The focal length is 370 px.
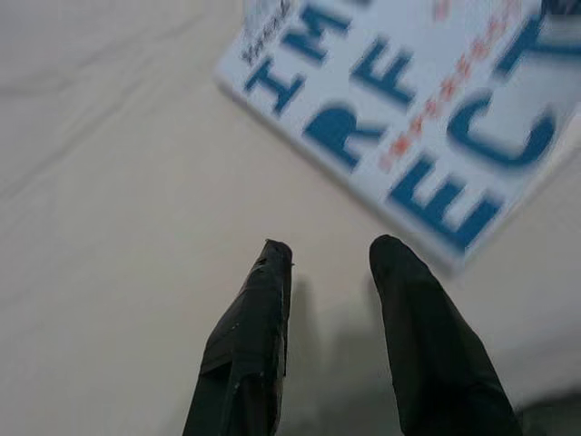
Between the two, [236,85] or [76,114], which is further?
[76,114]

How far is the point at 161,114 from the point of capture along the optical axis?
9.96 inches

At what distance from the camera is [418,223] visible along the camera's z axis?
0.14 m

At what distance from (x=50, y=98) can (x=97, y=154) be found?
122 millimetres

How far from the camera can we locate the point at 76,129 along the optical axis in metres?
0.29

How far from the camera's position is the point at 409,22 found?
0.17 m

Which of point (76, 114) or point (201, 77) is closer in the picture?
point (201, 77)

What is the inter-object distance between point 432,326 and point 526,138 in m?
0.10

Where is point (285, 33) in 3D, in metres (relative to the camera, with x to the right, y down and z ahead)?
(-0.006, -0.107, 0.214)

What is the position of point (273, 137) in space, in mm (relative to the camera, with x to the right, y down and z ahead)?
(-12, -43, 199)

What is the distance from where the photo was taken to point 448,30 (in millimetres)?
159

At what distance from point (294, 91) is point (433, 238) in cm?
10.8

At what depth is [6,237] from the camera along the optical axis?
26.7 centimetres

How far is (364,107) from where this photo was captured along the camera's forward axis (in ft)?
0.56

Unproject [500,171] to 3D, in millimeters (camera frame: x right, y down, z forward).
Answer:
(73, -17, 132)

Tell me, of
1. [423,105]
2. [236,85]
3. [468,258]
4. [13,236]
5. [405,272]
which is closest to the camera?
[405,272]

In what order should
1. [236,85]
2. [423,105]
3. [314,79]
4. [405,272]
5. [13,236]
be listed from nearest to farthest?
[405,272] → [423,105] → [314,79] → [236,85] → [13,236]

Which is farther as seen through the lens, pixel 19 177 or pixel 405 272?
pixel 19 177

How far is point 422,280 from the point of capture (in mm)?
81

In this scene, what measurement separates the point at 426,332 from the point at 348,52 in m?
0.16

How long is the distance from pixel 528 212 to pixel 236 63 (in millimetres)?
183

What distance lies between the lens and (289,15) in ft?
0.71

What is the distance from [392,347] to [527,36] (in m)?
0.13
